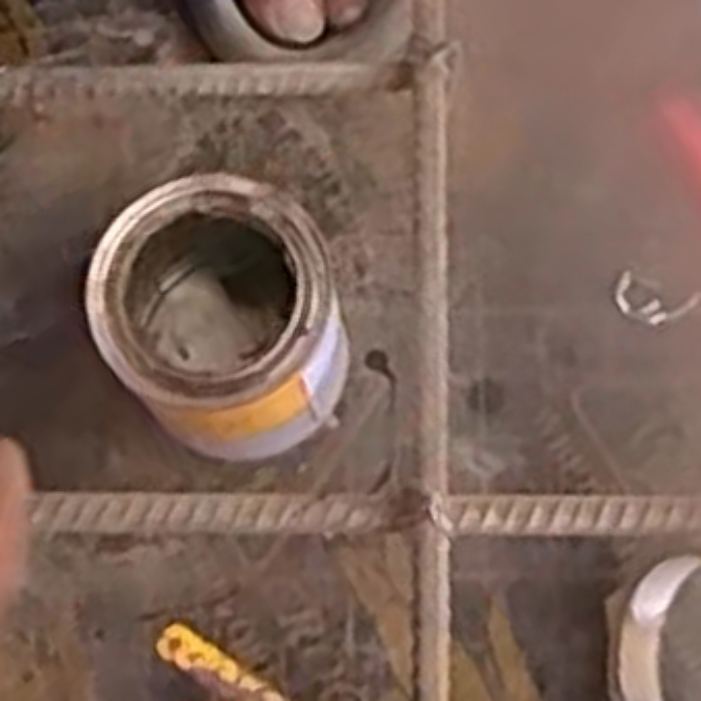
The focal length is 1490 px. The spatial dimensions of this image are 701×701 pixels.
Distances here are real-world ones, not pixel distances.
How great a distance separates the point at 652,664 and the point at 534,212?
0.614 feet

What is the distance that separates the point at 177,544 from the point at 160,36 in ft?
0.721

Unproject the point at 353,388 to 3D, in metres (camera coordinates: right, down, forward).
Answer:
(0.001, 0.015, 0.605)

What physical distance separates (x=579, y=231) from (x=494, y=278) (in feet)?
0.134

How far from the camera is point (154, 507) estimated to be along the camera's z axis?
536 millimetres

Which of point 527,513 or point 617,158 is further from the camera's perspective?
point 617,158

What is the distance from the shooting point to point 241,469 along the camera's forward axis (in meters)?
0.599

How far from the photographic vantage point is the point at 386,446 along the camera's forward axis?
0.595 meters

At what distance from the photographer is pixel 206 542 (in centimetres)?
59.6

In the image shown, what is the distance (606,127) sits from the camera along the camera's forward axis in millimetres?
619

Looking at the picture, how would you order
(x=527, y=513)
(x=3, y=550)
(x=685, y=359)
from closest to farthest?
(x=3, y=550), (x=527, y=513), (x=685, y=359)

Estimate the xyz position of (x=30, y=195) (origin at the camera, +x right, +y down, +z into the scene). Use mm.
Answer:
(-138, -67, 644)

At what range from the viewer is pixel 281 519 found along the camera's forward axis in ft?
1.749

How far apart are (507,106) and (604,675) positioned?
235 millimetres

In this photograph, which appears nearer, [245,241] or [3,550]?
[3,550]

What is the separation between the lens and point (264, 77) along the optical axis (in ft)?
1.888

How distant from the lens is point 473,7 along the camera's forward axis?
2.081 ft

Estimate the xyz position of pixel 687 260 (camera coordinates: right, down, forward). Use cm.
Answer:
(13.7, -3.7, 60.1)

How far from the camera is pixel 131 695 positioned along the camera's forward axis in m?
0.576

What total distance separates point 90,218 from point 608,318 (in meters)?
0.225

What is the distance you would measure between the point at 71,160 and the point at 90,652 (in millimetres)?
208

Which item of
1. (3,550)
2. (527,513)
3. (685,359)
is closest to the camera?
(3,550)
